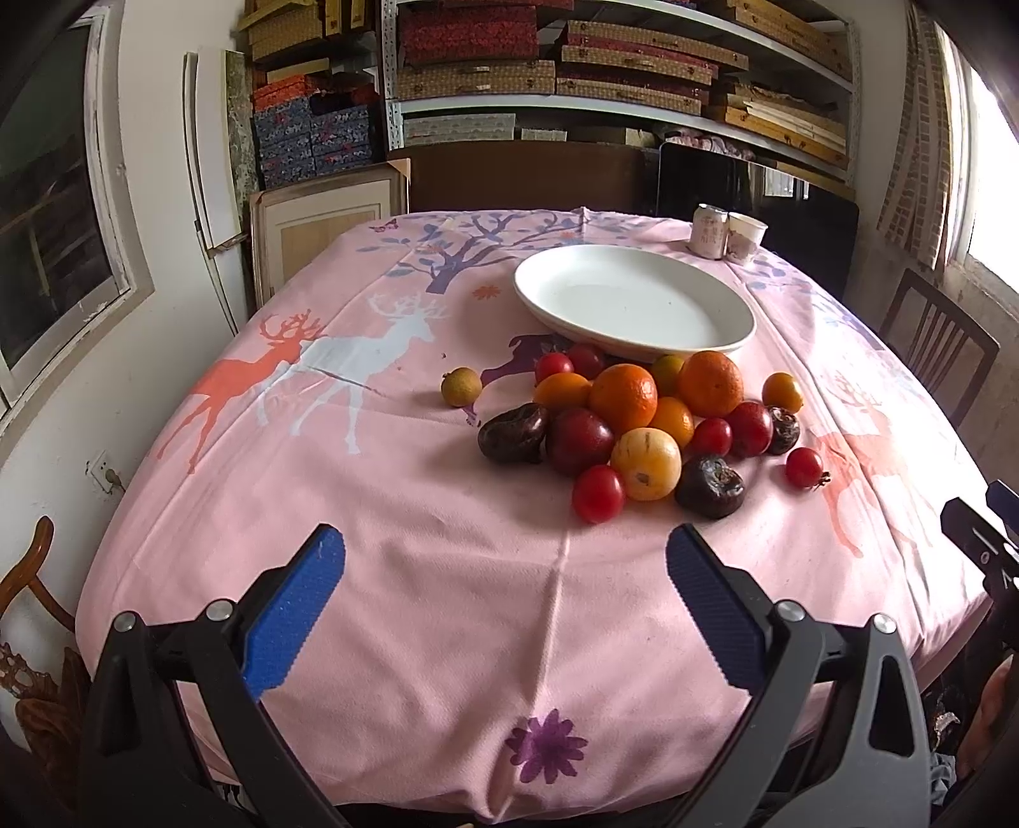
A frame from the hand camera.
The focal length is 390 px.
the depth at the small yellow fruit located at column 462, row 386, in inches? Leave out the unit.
10.9

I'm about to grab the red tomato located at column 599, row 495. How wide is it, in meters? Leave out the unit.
0.029

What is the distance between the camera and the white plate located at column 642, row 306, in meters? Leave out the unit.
0.401

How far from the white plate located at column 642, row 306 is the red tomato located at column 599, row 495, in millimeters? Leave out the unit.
280

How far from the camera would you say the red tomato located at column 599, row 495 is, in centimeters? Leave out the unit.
19.9

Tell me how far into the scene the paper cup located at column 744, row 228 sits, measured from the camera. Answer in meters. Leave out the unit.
0.516

